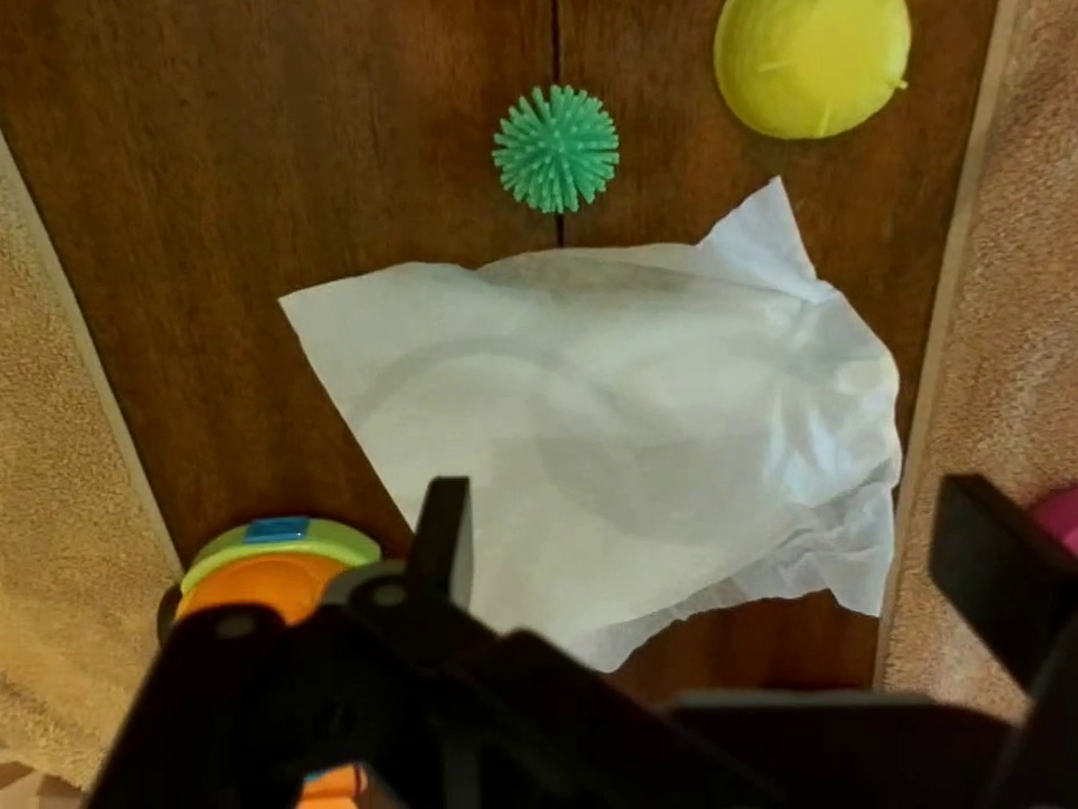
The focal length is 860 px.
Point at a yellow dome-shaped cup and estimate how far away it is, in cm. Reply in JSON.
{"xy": [814, 22], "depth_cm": 24.9}
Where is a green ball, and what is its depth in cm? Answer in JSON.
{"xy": [557, 136], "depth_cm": 28.7}
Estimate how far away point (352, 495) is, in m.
0.35
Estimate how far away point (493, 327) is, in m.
0.30
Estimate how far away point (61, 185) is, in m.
0.29
